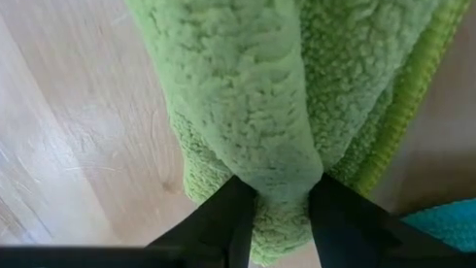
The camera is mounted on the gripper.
The straight-line distance between the gripper tips and the fuzzy green cloth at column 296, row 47 is 2.2 in.
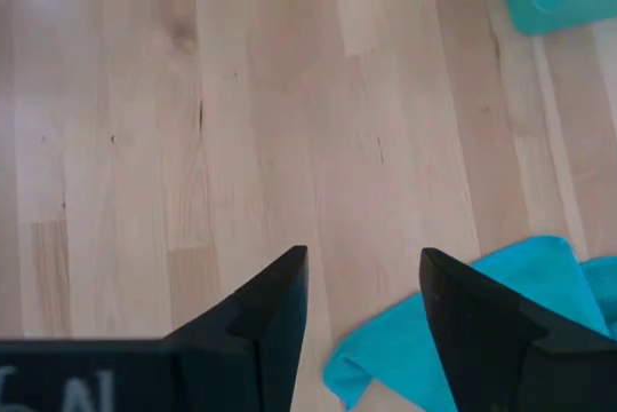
The straight-line distance between the gripper tips and the teal towel at column 594, row 291 is 12.0 in.
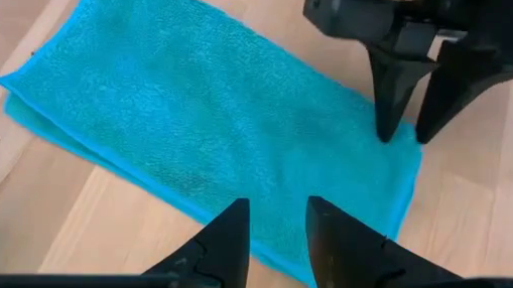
The straight-line distance between the gripper tips and the teal towel at column 155, row 89 is 6.7 in.
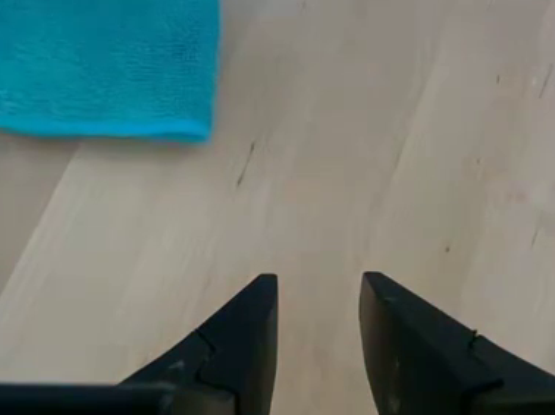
The straight-line distance between the gripper tips and the towel at column 40, row 40 is 7.2 in.
